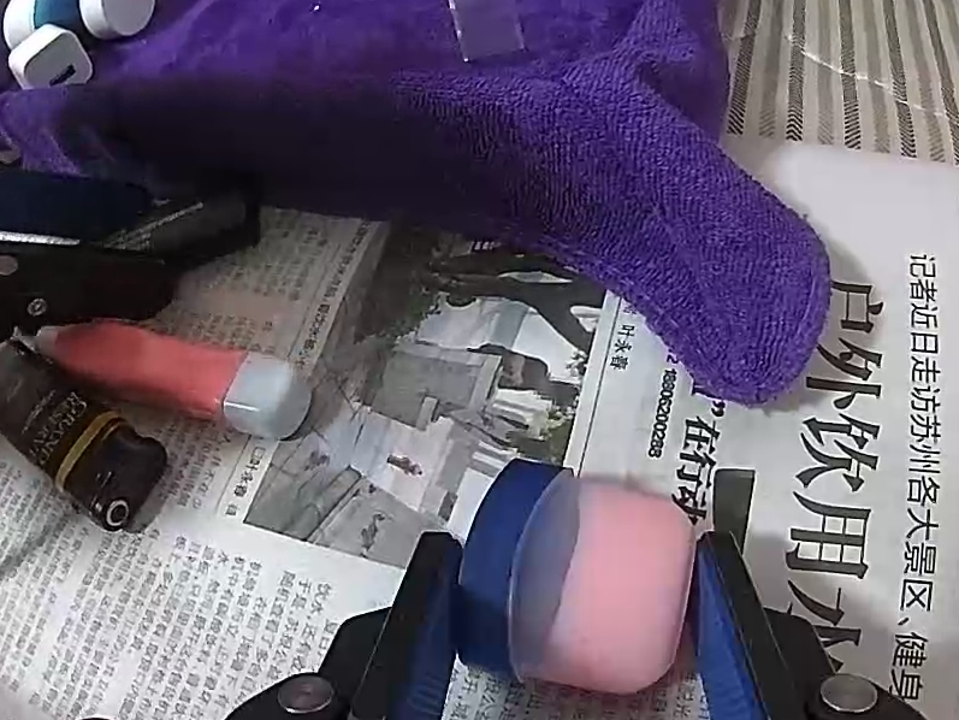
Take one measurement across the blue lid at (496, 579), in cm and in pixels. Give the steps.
Real size ≈ 3.4 cm
Opposite edges: (476, 666), (525, 460)
Apparent size = √((525 - 476)² + (666 - 460)²) = 212 px
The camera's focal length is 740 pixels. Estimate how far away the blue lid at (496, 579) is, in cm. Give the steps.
Distance from the camera = focal length · real size / apparent size = 740 · 3.4 / 212 = 11.9 cm
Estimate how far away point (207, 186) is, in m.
0.179
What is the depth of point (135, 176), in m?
0.186
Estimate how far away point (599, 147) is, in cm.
13.6
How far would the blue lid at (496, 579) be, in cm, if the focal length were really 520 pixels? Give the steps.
Distance from the camera = focal length · real size / apparent size = 520 · 3.4 / 212 = 8.3 cm
